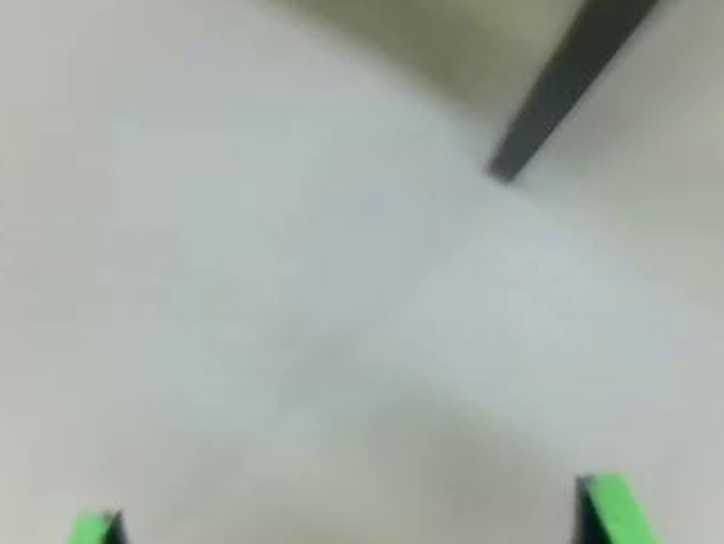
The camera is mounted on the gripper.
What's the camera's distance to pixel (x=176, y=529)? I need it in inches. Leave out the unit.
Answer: 10.9
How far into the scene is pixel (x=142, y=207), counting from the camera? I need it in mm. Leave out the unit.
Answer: 291
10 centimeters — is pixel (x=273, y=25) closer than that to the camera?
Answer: Nope.
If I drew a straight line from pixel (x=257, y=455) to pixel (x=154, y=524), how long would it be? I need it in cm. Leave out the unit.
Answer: 4.6
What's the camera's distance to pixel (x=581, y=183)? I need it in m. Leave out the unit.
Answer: 0.280
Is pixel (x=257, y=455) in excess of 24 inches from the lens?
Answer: Nope.
